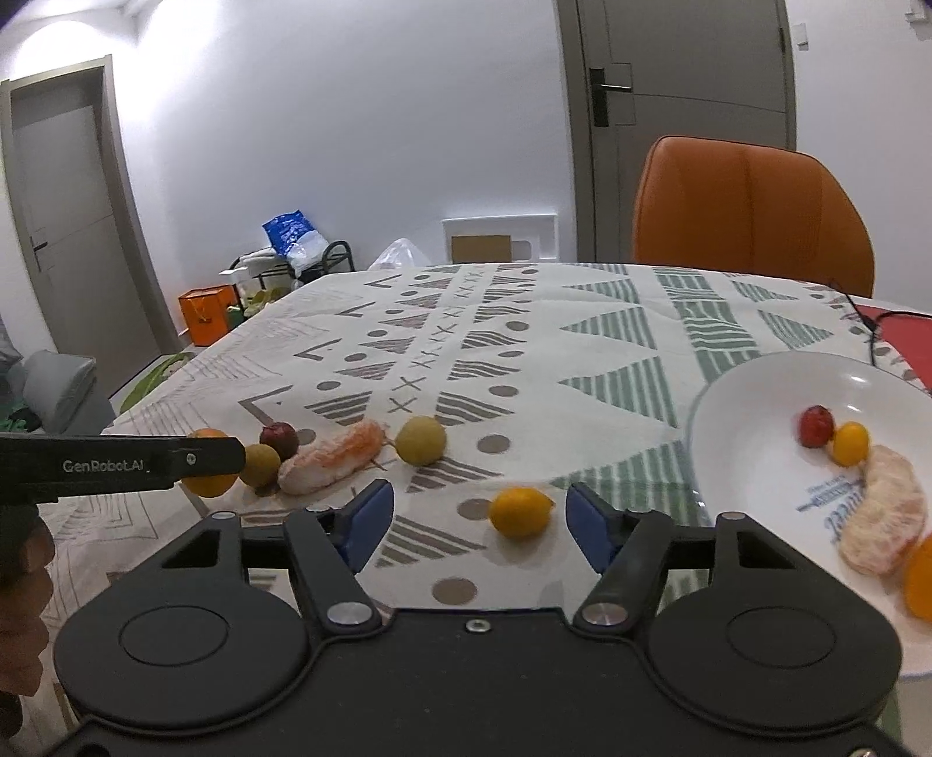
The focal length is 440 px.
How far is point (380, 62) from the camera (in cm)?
135.2
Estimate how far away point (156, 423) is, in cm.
29.6
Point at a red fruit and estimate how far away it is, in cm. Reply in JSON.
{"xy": [816, 426], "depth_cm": 18.5}
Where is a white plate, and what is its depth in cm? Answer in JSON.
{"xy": [740, 442], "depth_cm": 19.1}
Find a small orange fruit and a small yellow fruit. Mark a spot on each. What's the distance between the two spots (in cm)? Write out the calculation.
Small orange fruit: at (521, 511), depth: about 18.1 cm
Small yellow fruit: at (850, 444), depth: about 16.7 cm
Difference in the image plane: about 18.1 cm
Depth difference = 18.1 - 16.7 = 1.4 cm
Total distance = sqrt(difference in the image plane^2 + depth difference^2) = sqrt(18.1^2 + 1.4^2) = 18.2 cm
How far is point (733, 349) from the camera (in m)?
0.29
